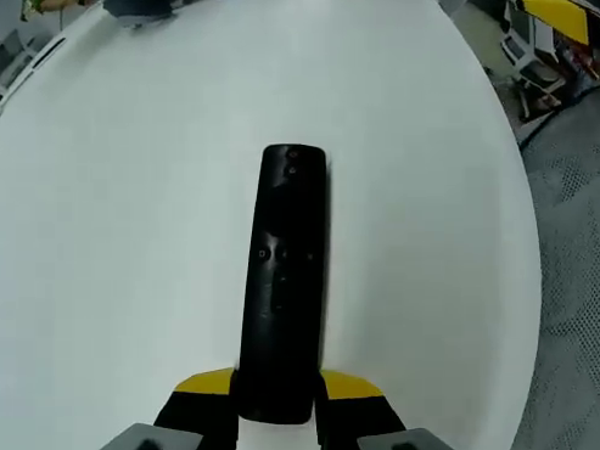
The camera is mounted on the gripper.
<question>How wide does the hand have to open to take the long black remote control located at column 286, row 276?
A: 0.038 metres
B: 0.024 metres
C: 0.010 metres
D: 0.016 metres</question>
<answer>A: 0.038 metres</answer>
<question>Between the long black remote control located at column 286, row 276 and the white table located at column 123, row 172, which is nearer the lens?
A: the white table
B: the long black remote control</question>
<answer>B: the long black remote control</answer>
